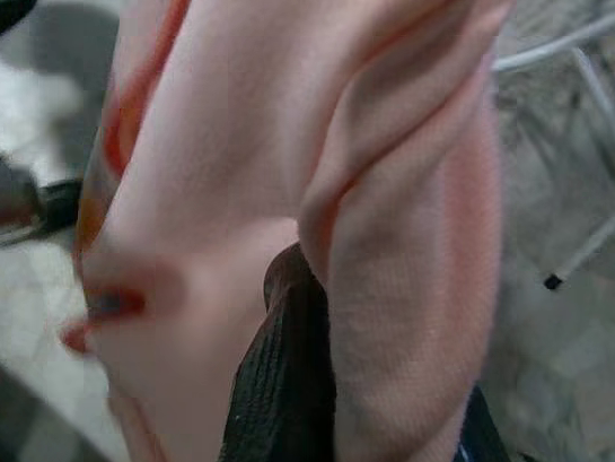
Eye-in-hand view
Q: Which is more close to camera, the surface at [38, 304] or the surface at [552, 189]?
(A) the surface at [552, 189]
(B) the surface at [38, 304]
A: (B) the surface at [38, 304]
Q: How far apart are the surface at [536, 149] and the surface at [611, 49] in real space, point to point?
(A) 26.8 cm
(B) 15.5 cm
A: (A) 26.8 cm
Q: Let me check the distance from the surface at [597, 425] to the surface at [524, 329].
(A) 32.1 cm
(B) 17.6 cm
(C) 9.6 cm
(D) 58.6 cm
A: (A) 32.1 cm
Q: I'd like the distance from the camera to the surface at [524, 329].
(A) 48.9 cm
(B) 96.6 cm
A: (B) 96.6 cm
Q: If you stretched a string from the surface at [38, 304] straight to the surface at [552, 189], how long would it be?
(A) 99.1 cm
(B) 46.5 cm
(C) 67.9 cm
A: (A) 99.1 cm
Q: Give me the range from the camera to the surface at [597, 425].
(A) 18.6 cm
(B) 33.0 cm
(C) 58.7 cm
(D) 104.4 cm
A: (D) 104.4 cm
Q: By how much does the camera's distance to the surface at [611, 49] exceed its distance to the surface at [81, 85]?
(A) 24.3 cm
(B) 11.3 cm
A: (A) 24.3 cm
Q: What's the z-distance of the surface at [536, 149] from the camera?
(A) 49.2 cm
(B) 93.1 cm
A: (B) 93.1 cm
